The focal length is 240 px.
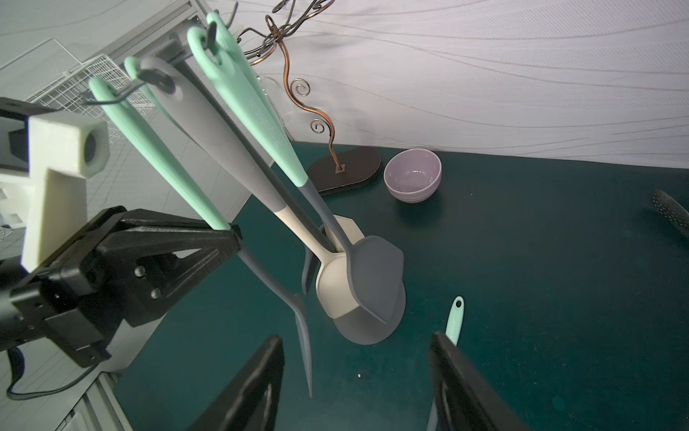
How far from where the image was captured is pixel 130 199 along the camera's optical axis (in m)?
0.538

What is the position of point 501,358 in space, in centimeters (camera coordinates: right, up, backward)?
(20.7, -19.5, -33.8)

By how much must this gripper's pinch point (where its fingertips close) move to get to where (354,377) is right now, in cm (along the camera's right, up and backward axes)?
(0.2, -19.7, -28.7)

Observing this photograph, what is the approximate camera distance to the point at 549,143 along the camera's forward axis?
469 mm

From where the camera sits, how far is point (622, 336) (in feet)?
1.022

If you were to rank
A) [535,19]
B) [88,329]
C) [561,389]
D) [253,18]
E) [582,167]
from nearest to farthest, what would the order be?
[88,329] → [561,389] → [535,19] → [582,167] → [253,18]

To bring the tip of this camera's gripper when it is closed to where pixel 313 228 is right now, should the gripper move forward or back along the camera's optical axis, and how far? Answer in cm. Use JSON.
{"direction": "forward", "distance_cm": 14.8}

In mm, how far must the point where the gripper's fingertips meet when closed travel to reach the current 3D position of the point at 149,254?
160

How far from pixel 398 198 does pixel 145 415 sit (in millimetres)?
625

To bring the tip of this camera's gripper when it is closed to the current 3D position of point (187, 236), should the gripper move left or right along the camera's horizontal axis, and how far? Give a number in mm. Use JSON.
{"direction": "left", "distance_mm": 123}

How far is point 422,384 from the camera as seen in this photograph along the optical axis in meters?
0.350

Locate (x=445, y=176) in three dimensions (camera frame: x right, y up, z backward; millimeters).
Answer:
(211, 71, -551)

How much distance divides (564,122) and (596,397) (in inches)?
15.47

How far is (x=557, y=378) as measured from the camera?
30.9cm

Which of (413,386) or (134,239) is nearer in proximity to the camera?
(134,239)

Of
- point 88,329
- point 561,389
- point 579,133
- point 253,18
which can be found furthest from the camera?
point 253,18

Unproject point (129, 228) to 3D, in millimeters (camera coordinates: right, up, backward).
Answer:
(-168, -13, -181)

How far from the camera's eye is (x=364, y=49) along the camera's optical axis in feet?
1.615

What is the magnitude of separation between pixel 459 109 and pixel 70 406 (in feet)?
3.305

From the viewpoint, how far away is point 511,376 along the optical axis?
0.324 meters

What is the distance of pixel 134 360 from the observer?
540 mm

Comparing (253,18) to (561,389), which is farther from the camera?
(253,18)

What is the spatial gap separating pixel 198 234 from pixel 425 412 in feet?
1.174

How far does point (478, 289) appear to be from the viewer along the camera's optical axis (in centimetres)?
39.7

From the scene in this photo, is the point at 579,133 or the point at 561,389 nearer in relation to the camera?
the point at 561,389

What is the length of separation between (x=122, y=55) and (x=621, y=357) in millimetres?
939

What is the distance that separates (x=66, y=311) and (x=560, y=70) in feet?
2.030
